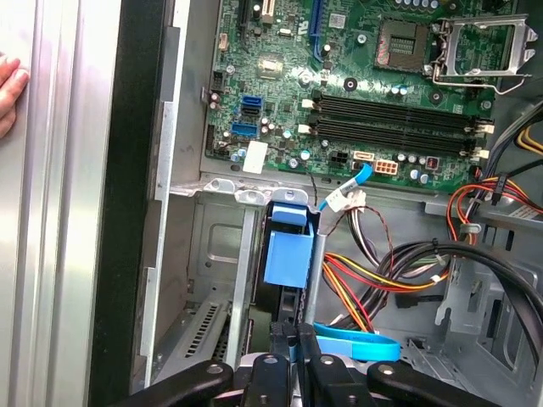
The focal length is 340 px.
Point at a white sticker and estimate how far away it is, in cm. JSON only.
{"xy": [257, 150], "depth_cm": 24.1}
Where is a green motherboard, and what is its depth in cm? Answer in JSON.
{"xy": [306, 59], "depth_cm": 28.7}
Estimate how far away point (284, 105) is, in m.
0.290
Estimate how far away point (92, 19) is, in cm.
30.8
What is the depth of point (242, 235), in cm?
16.7
